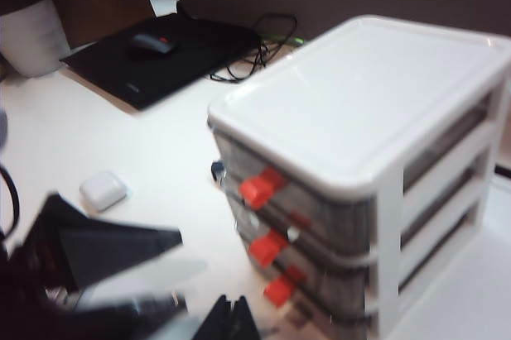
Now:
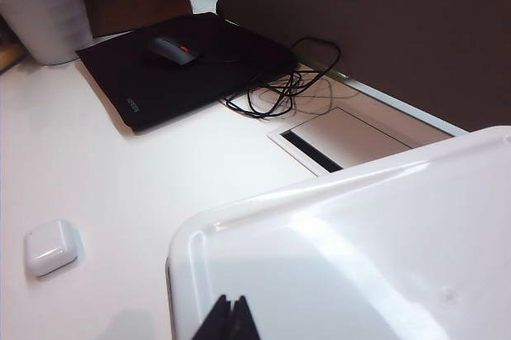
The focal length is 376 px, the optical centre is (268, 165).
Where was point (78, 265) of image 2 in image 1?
[129, 200]
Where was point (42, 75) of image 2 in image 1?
[32, 85]
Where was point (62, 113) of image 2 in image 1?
[66, 108]
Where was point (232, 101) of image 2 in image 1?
[215, 74]
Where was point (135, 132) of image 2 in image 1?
[140, 110]
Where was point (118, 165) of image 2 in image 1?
[133, 133]
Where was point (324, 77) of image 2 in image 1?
[285, 46]
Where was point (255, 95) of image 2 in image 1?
[232, 67]
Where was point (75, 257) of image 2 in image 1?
[125, 194]
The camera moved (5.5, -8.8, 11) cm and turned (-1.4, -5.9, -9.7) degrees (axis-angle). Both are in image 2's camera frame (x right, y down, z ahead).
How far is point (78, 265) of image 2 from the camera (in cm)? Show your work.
Match in image 1: (129, 200)
Lens distortion: small
Corrected for the turn = (129, 200) rotated by (1.4, 5.9, 9.7) degrees = (169, 170)
Parallax in y = 170 − 265 = -95 px
Pixels from centre = 170 − 165 = 5 px
Depth = (focal length × move down − pixels from centre × move ahead) ÷ parallax = (376 × (-8.8) − 5 × 11) ÷ (-95) = (-3308.8 − 55) ÷ (-95) = -3363.8 ÷ (-95) = 35.4 cm
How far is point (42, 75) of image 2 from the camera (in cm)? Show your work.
Match in image 1: (32, 85)
Lens distortion: small
Corrected for the turn = (32, 85) rotated by (1.4, 5.9, 9.7) degrees = (98, 46)
Parallax in x = 98 − 42 = 56 px
Pixels from centre = 98 − 268 = -170 px
Depth = (focal length × move right − pixels from centre × move ahead) ÷ parallax = (376 × 5.5 − (-170) × 11) ÷ 56 = (2068 − (-1870)) ÷ 56 = 3938 ÷ 56 = 70.3 cm
